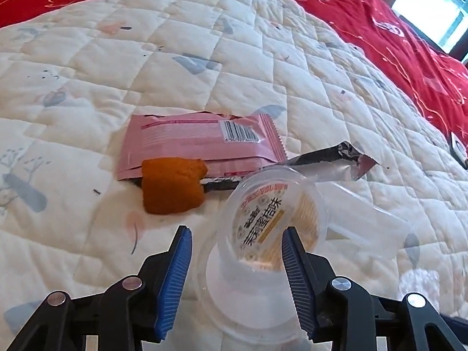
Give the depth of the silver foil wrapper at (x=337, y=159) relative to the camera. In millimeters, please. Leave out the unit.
154
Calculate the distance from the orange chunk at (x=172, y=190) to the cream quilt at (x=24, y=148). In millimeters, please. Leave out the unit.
125
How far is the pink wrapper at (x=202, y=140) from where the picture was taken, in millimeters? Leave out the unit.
189
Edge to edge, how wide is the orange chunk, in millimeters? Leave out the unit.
41
